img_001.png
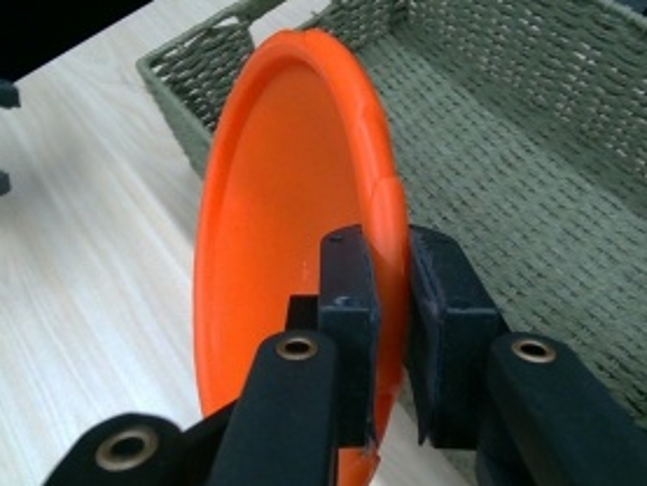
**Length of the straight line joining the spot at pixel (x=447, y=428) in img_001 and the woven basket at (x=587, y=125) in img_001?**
About 38.8 centimeters.

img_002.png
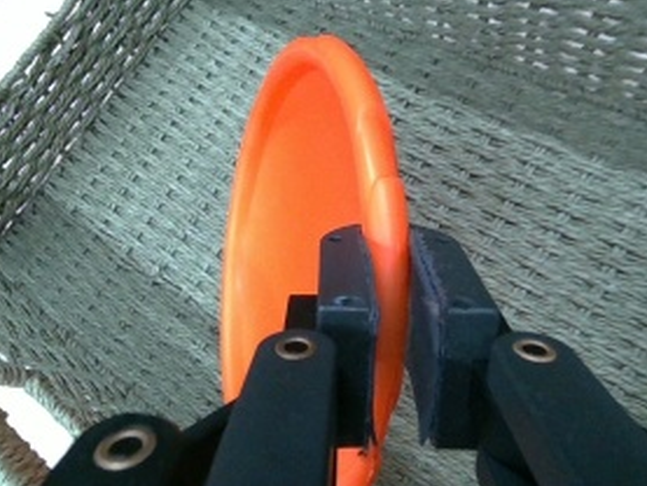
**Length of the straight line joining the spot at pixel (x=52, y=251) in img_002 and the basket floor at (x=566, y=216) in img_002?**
About 29.7 centimeters.

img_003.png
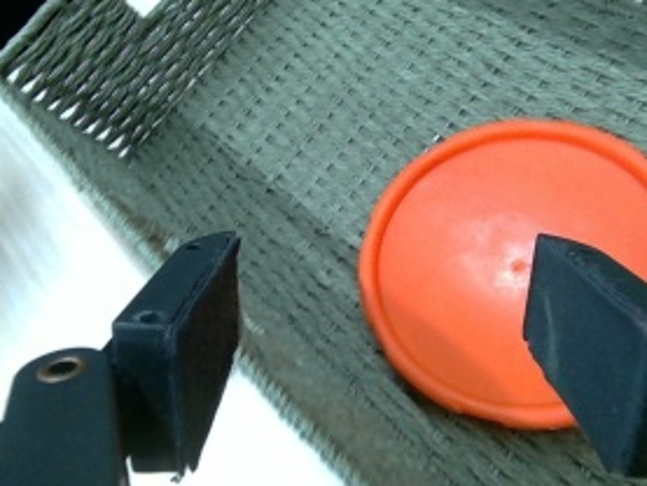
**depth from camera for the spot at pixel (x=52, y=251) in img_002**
About 32.0 centimeters.

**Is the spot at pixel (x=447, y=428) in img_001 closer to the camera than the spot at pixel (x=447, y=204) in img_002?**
Yes.

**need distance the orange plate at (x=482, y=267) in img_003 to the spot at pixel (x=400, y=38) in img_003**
About 17.1 centimeters.

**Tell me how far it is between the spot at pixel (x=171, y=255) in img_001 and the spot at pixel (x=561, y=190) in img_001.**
About 31.5 centimeters.

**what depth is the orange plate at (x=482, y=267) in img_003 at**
About 23.8 centimeters.

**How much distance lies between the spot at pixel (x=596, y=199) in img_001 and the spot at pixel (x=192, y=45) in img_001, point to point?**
About 32.5 centimeters.

